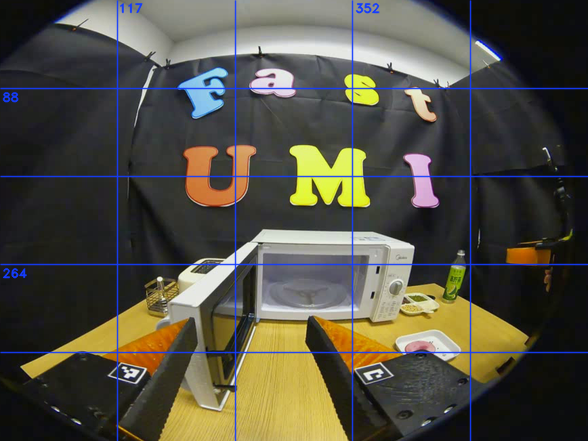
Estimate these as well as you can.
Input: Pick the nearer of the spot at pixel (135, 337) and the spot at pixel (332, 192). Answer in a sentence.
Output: When the spot at pixel (135, 337) and the spot at pixel (332, 192) are compared by distance to the camera, the closer is the spot at pixel (135, 337).
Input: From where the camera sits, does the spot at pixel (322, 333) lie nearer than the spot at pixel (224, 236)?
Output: yes
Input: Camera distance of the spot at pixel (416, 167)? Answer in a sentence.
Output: Looking through the camera, the spot at pixel (416, 167) is about 92.2 cm away.
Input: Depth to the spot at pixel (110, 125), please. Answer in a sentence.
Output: The camera's distance to the spot at pixel (110, 125) comes out to 61.8 cm.
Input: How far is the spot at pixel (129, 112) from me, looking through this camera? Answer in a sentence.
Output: Seen from the camera, the spot at pixel (129, 112) lies at a depth of 70.6 cm.
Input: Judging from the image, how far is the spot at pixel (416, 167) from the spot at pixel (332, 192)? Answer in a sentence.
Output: The segment joining the spot at pixel (416, 167) and the spot at pixel (332, 192) has a length of 47.6 cm.
